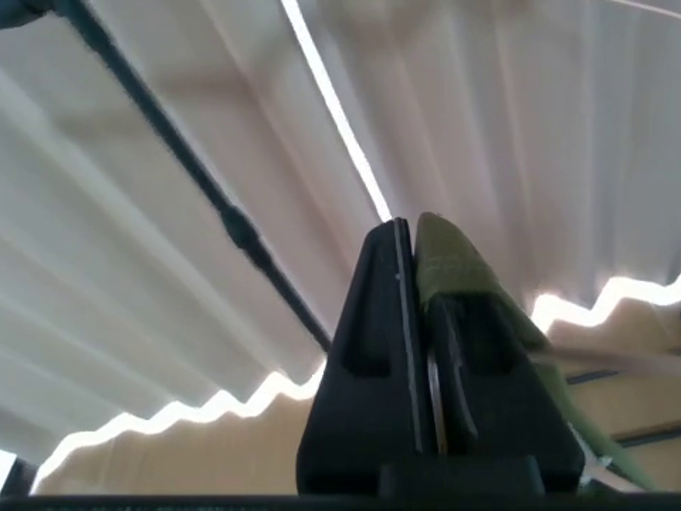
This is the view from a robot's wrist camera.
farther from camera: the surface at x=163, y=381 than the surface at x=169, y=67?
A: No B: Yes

B

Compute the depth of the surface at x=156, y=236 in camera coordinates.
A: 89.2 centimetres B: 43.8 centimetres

A

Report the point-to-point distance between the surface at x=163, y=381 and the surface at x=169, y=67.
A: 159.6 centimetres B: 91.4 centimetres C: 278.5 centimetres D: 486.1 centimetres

B

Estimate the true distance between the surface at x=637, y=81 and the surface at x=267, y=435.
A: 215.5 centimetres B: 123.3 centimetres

B

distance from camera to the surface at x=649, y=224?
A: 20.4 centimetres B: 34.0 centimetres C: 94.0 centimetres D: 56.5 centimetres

C

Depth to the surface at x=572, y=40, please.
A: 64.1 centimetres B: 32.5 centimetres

A

